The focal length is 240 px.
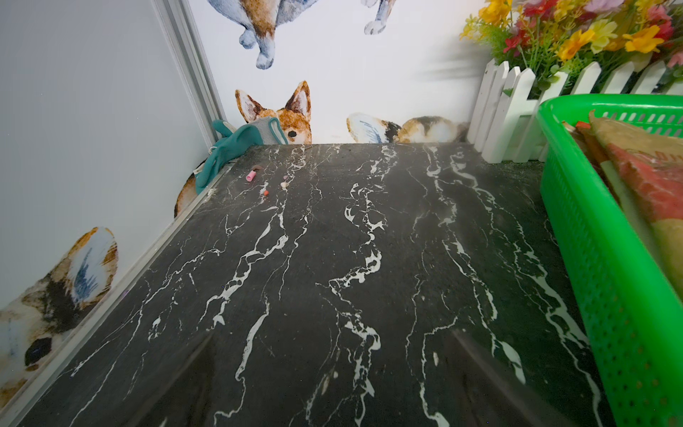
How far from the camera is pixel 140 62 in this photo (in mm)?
337

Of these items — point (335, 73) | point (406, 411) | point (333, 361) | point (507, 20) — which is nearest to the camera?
point (406, 411)

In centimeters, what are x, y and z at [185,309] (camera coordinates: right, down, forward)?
(-13.9, 8.8, 22.3)

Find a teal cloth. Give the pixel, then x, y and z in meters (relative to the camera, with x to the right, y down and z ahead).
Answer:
[228,146], at (-0.196, -0.108, 0.444)

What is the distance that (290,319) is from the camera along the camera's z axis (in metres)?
0.207

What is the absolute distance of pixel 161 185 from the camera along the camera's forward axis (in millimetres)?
378

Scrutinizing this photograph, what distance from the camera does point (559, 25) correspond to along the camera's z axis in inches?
10.67

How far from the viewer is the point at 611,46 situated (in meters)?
0.268

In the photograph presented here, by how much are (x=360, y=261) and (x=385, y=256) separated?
0.027 meters

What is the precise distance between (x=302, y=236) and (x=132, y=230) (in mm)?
247

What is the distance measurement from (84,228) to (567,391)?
18.18 inches

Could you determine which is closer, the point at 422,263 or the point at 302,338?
the point at 302,338

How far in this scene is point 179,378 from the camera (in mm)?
74

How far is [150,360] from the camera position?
0.191 m

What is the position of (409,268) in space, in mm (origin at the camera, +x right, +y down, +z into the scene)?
(75, 55, 235)

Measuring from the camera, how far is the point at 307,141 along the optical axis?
495 millimetres

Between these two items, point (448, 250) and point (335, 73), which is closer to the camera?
point (448, 250)

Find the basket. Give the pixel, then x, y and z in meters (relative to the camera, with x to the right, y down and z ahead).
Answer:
(609, 296), at (0.165, 0.049, 0.143)

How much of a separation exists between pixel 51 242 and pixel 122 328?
12.5cm
